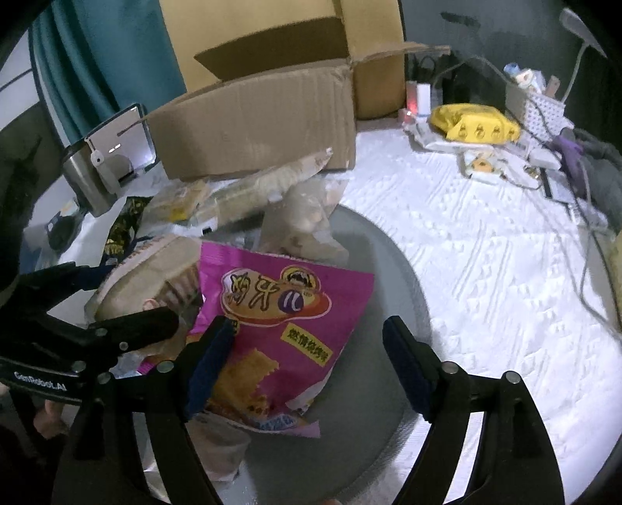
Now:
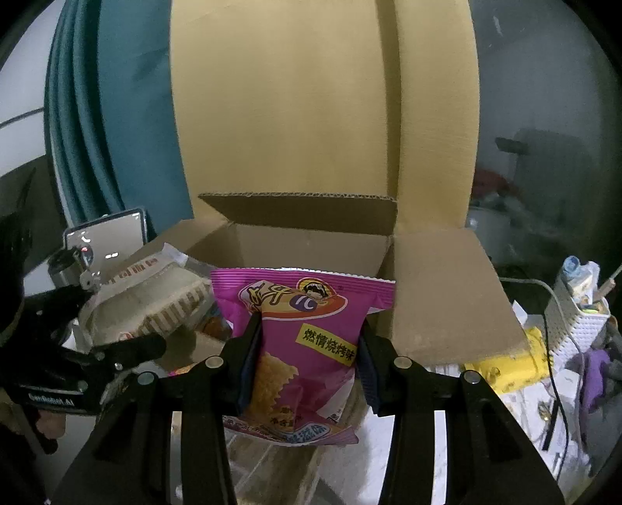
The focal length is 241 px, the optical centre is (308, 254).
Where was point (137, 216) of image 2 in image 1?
[135, 109]
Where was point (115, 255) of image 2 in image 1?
[118, 146]
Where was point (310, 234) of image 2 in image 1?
[286, 70]
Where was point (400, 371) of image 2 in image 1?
on the gripper
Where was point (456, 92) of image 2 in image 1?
out of view
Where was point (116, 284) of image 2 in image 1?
moved
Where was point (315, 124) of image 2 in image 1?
out of view
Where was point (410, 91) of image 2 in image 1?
out of view
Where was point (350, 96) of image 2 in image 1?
out of view
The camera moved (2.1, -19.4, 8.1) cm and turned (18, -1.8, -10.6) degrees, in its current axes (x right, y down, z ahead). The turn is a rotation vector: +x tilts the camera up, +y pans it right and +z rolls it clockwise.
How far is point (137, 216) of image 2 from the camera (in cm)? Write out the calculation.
Same point in image 1: (135, 109)
Lens distortion: too large to triangulate
Depth by eye ≈ 40.4 cm
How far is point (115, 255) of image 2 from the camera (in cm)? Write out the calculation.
Same point in image 1: (118, 146)
Lens distortion: too large to triangulate
Depth by eye ≈ 38.9 cm
